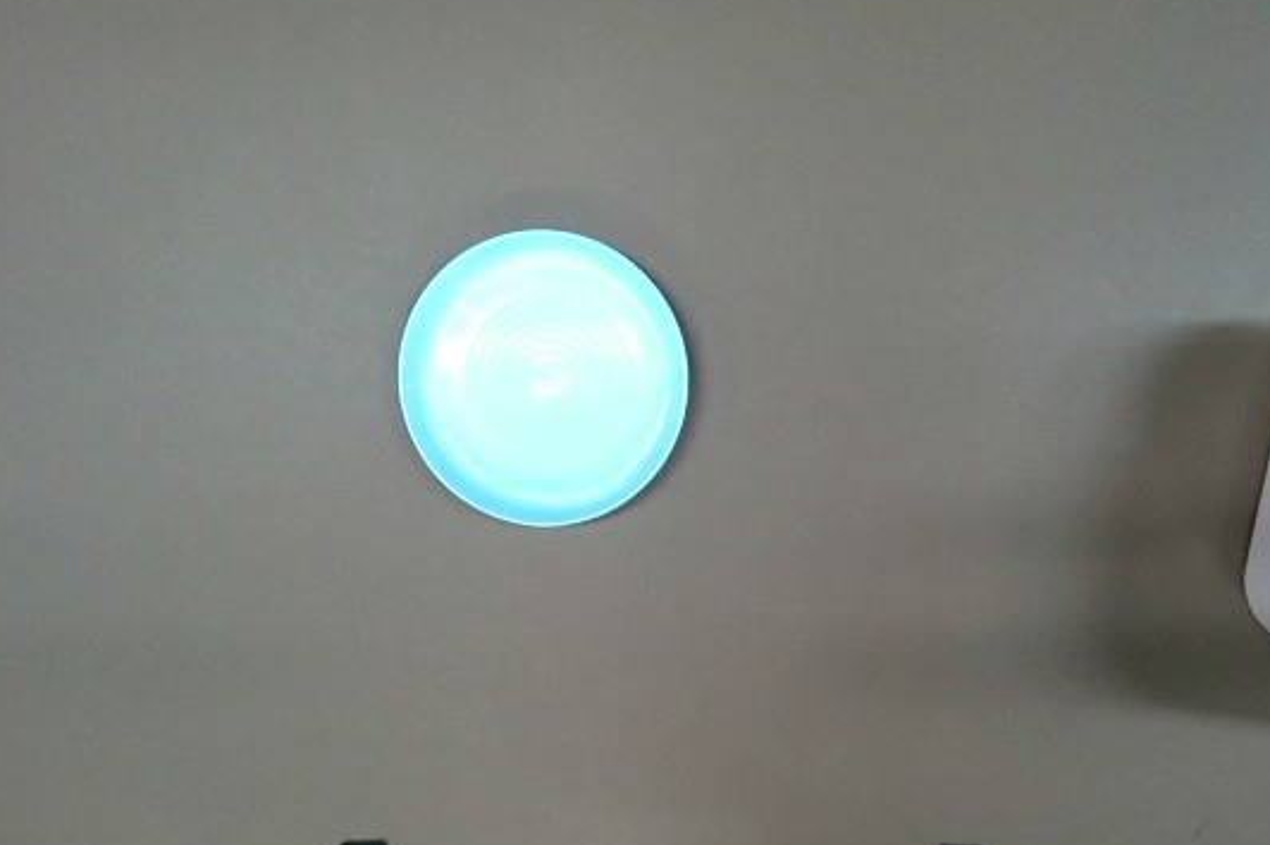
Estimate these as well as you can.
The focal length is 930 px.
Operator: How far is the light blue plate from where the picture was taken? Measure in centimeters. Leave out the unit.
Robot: 59.2
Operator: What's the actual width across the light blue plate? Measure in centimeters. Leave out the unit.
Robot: 18.5
